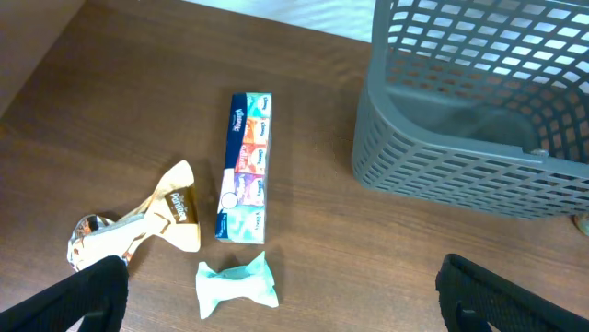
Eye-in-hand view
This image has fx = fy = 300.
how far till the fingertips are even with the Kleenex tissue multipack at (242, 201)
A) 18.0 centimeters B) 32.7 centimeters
B) 32.7 centimeters
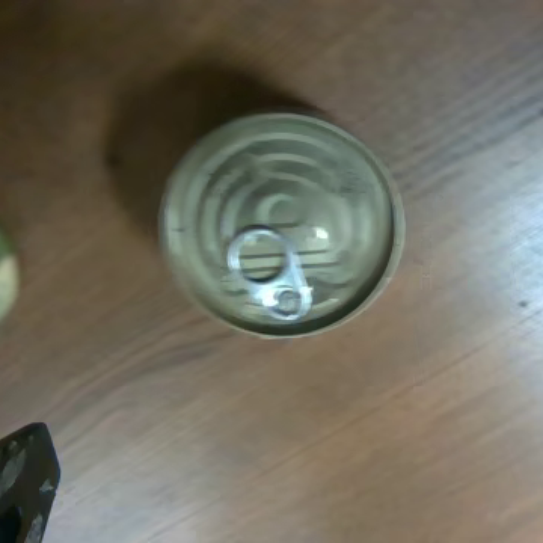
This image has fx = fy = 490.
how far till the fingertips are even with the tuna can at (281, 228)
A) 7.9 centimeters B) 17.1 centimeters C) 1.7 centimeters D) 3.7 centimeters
A) 7.9 centimeters
